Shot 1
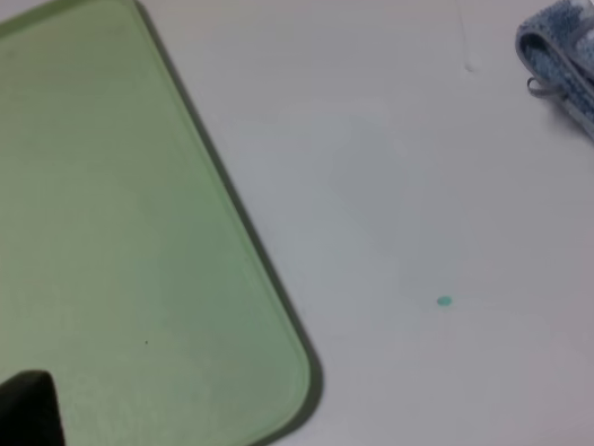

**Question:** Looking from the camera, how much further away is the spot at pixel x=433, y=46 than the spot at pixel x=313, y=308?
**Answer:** 0.069 m.

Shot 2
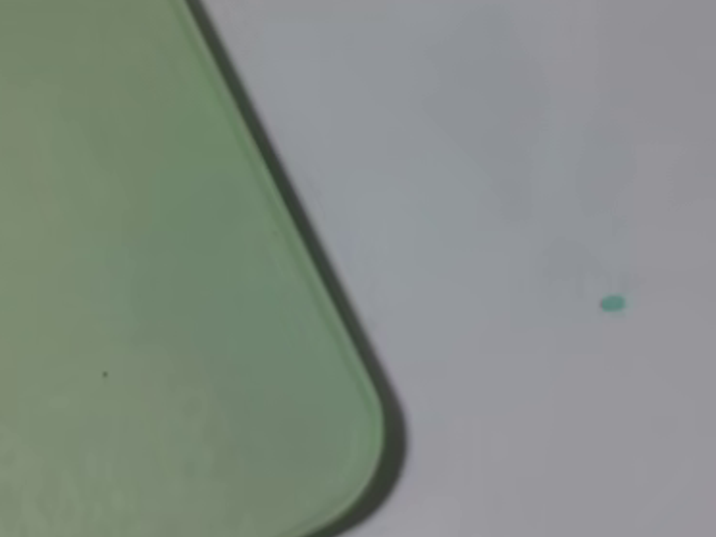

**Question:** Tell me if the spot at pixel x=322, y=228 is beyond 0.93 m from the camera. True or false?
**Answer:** False.

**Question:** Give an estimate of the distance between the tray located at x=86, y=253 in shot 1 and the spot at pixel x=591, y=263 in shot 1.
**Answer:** 0.321 m.

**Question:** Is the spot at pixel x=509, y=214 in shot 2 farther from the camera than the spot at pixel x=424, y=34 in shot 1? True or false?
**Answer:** False.

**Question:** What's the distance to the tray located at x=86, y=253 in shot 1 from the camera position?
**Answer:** 0.461 m.

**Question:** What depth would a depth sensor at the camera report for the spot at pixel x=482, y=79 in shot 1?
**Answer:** 0.474 m.

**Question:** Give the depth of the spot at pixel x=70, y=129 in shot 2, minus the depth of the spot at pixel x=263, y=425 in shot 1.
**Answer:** 0.076 m.

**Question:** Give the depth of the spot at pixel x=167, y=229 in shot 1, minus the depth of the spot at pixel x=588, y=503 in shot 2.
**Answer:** 0.066 m.

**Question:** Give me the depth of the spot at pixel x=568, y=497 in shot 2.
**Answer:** 0.396 m.

